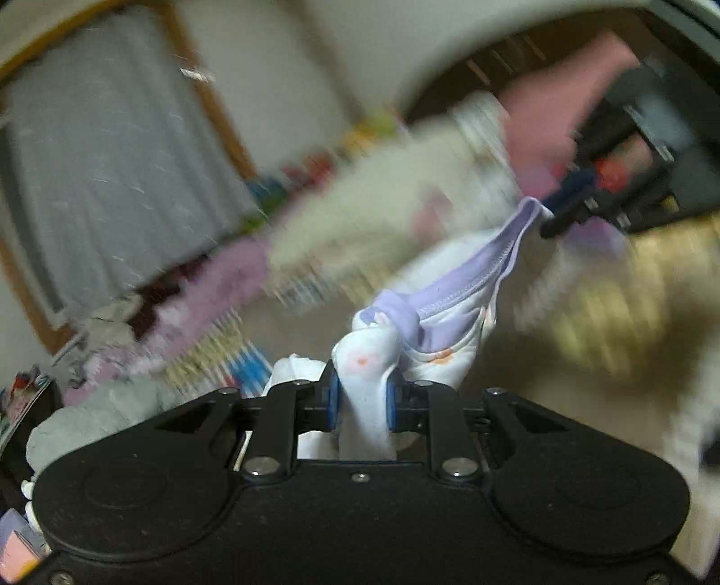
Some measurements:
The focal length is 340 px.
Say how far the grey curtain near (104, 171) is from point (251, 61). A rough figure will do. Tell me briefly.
A straight line from the grey curtain near (104, 171) to point (251, 61) would be 103 cm long.

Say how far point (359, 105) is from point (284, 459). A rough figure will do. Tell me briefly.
A straight line from point (359, 105) to point (284, 459) would be 209 cm long.

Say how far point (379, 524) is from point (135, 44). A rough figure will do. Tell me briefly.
A straight line from point (379, 524) to point (135, 44) would be 212 cm long.

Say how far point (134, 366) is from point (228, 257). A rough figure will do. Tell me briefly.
A straight line from point (134, 366) to point (228, 257) would be 64 cm long.

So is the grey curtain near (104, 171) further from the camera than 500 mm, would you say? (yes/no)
yes

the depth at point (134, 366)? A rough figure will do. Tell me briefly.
Point (134, 366) sits 104 cm from the camera.

